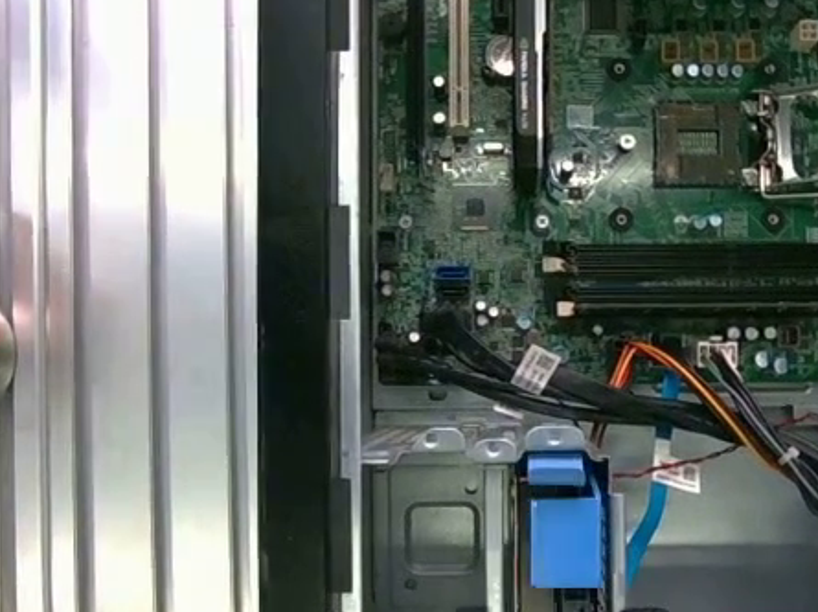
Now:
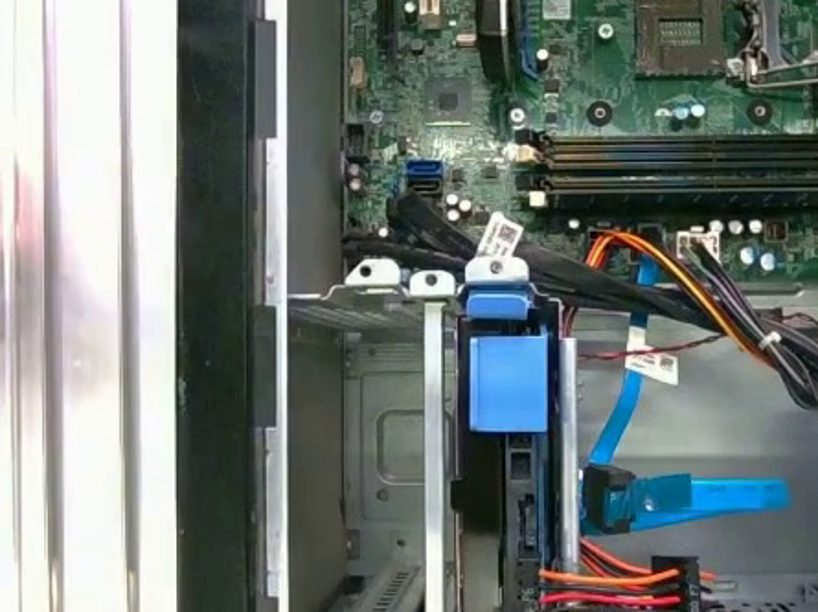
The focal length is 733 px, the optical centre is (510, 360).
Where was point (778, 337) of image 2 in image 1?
[796, 452]
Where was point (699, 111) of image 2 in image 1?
[716, 220]
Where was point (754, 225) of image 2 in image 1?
[769, 331]
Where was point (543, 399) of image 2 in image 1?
[596, 557]
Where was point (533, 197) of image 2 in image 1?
[561, 307]
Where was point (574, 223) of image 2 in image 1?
[598, 329]
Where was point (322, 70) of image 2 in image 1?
hidden
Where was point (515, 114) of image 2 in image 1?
[540, 220]
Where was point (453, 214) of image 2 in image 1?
[481, 319]
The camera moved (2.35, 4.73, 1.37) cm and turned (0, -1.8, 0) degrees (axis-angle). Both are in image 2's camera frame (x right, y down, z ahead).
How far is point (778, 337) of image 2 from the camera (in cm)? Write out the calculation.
Same point in image 1: (796, 452)
Lens distortion: small
Without the rotation = (796, 452) rotated by (0, 1.8, 0) degrees = (823, 453)
Parallax in y = 453 - 337 = 116 px
Pixels from centre = 453 - 360 = 93 px
Depth = (focal length * move down - pixels from centre * move ahead) / parallax = (733 * 4.73 - 93 * 1.37) / 116 = (3467.09 - 127.41) / 116 = 3339.68 / 116 = 28.8 cm
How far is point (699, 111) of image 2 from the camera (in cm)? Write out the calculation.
Same point in image 1: (716, 220)
Lens distortion: small
Without the rotation = (716, 220) rotated by (0, 1.8, 0) degrees = (741, 219)
Parallax in y = 219 - 111 = 108 px
Pixels from centre = 219 - 360 = -141 px
Depth = (focal length * move down - pixels from centre * move ahead) / parallax = (733 * 4.73 - (-141) * 1.37) / 108 = (3467.09 - (-193.17)) / 108 = 3660.26 / 108 = 33.9 cm
